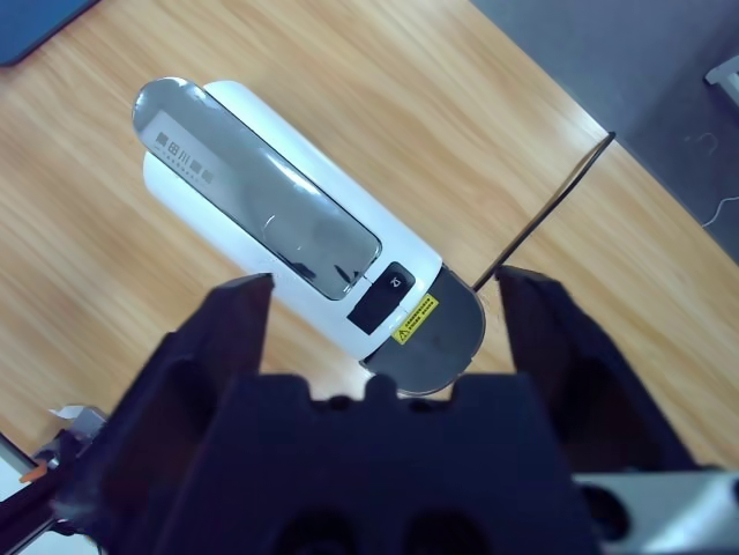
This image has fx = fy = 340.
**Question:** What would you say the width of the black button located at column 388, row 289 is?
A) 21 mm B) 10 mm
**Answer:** A

